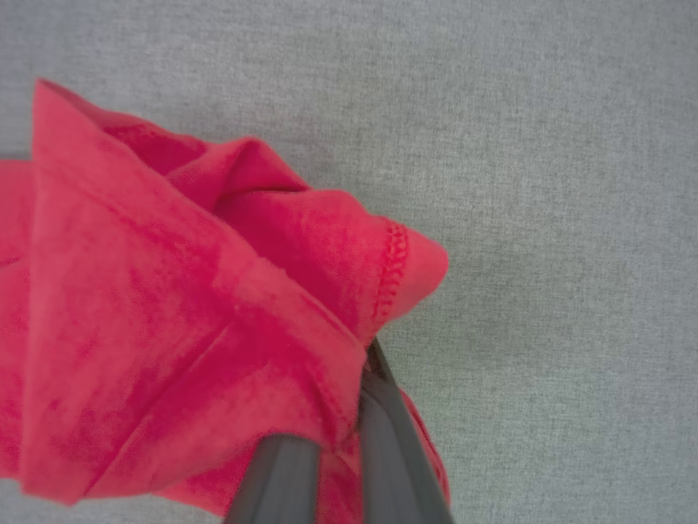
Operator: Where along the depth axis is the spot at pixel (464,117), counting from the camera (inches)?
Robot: 6.1 inches
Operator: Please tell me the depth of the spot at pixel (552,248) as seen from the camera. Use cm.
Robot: 15.5 centimeters
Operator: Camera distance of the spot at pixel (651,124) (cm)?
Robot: 16.4 centimeters
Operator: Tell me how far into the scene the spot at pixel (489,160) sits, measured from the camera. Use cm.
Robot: 15.5 centimeters
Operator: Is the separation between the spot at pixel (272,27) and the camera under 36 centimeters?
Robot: yes
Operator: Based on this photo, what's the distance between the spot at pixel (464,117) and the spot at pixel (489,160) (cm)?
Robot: 2.1 centimeters
